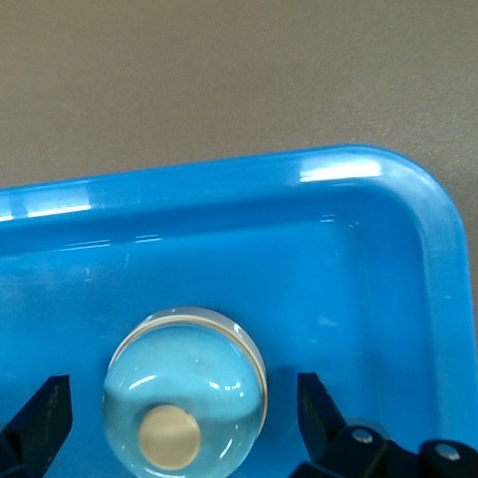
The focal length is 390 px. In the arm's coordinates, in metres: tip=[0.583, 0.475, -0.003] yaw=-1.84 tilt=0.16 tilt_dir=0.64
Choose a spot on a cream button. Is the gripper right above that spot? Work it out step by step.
Cream button: at (168, 432)
Spot straight below the gripper: (184, 380)
Gap right in the picture ≈ 0.003 m
Gap up in the picture ≈ 0.002 m
Picture right, in the arm's axes = (cos(yaw), sin(yaw)) = (cos(-1.84), sin(-1.84)) = (-0.266, -0.964)
Picture up, in the arm's axes = (-sin(yaw), cos(yaw)) = (0.964, -0.266)
Move = gap right × picture right + gap up × picture up = 0.003 × (-0.266, -0.964) + 0.002 × (0.964, -0.266) = (0.001, -0.003) m
Goal = tip + move = (0.583, 0.475) + (0.001, -0.003) = (0.584, 0.472) m
Distance to move = √(0.001² + (-0.003)²) = 0.003 m
Lined up (within 0.02 m)? 0.003 < 0.02, so yes
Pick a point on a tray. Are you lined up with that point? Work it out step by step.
Tray: at (330, 249)
Spot straight below the gripper: (184, 380)
Gap right in the picture ≈ 0.059 m
Gap up in the picture ≈ 0.056 m
Picture right, in the arm's axes = (cos(yaw), sin(yaw)) = (cos(-1.84), sin(-1.84)) = (-0.266, -0.964)
Picture up, in the arm's axes = (-sin(yaw), cos(yaw)) = (0.964, -0.266)
Move = gap right × picture right + gap up × picture up = 0.059 × (-0.266, -0.964) + 0.056 × (0.964, -0.266) = (0.038, -0.072) m
Goal = tip + move = (0.583, 0.475) + (0.038, -0.072) = (0.621, 0.403) m
Distance to move = √(0.038² + (-0.072)²) = 0.081 m
Lined up (within 0.02 m)? 0.081 ≥ 0.02, so no
